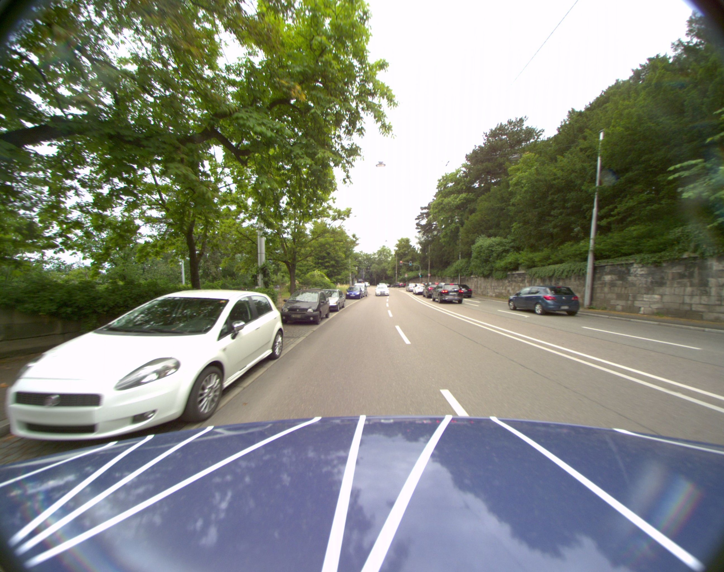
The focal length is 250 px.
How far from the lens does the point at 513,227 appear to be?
25931mm

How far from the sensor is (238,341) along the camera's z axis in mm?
3852

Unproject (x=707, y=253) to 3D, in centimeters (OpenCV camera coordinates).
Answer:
(1199, -122, 886)

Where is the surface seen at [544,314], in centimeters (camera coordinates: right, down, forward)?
(888, 123, 1247)

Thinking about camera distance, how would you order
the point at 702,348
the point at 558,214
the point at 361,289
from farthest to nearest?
the point at 361,289, the point at 558,214, the point at 702,348

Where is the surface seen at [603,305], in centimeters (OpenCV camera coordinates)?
(1232, 85, 1307)

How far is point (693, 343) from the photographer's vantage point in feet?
22.3

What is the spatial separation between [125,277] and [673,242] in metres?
43.8

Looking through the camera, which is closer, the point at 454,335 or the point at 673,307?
the point at 454,335

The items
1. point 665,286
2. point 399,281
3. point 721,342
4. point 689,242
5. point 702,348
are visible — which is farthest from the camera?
point 399,281

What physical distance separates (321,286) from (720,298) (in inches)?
888

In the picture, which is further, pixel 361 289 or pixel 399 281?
pixel 399 281

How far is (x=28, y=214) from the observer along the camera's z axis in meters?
6.25

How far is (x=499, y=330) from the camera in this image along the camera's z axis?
8973 millimetres

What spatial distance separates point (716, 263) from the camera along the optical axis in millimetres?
8768

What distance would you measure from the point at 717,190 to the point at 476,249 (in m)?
21.4

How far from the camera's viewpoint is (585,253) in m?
14.1

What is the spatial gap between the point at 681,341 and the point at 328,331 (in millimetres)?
10482

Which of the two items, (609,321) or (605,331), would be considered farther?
(609,321)

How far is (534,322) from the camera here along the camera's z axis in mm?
10679

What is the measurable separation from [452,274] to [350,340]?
3851cm

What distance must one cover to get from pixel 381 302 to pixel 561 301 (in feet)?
48.6

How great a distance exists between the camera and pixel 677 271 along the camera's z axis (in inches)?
391
